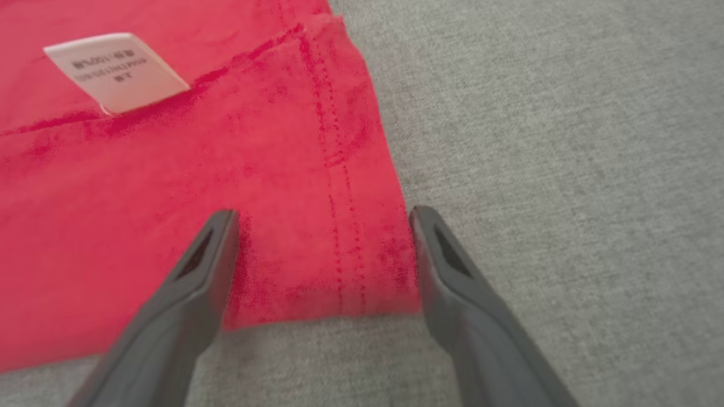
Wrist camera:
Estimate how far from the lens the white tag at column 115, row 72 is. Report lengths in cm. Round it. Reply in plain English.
It's about 13 cm away.
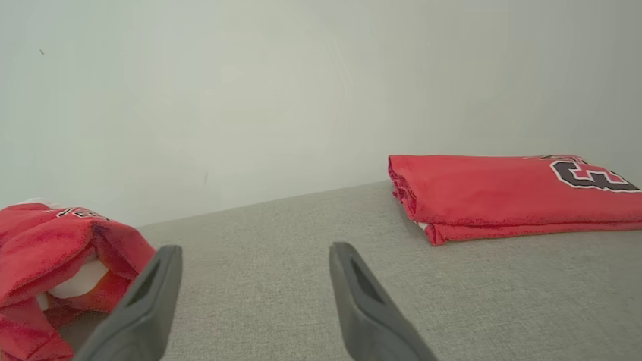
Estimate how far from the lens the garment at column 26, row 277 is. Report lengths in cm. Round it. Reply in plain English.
It's about 19 cm away.
